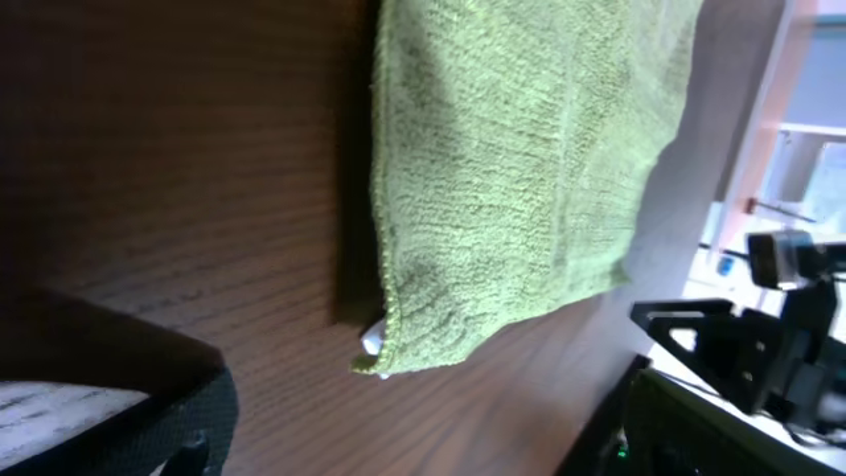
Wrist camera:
The cloth at (530, 86) is positioned to the gripper's right.
In the wrist view, the vertical jog that puts the tool tip in line with the cloth at (530, 86) is 5.3 centimeters up.
Ignoring sideways offset, the cloth at (530, 86) is ahead of the fingertips along the gripper's pointing direction by 9.5 centimeters.
